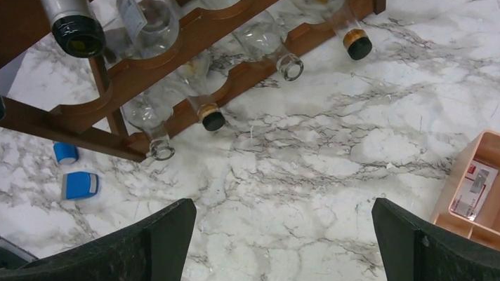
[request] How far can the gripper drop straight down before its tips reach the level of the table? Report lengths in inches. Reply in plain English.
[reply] The tool tip's height over the table is 9.6 inches.
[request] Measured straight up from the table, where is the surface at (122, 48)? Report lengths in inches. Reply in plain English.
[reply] Relative to the table, the height of the surface at (122, 48) is 0.7 inches.
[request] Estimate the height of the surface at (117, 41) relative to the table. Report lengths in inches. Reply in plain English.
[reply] Relative to the table, the height of the surface at (117, 41) is 1.2 inches.
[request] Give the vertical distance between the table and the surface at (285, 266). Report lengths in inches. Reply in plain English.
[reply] Measured up from the table, the surface at (285, 266) is at 0.0 inches.
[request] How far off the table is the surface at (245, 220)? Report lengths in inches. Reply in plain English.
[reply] The surface at (245, 220) is 0.0 inches above the table.
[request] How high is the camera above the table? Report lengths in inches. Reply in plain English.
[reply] The lens's height over the table is 15.2 inches.
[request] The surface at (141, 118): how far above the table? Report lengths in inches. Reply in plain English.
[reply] The surface at (141, 118) is 2.3 inches above the table.
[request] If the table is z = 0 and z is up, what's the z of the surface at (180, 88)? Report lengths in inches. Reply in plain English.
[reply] The surface at (180, 88) is 1.8 inches above the table.
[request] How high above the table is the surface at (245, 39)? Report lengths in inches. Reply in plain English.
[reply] The surface at (245, 39) is 2.5 inches above the table.
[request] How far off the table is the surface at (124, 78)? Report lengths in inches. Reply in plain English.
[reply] Measured up from the table, the surface at (124, 78) is at 5.6 inches.
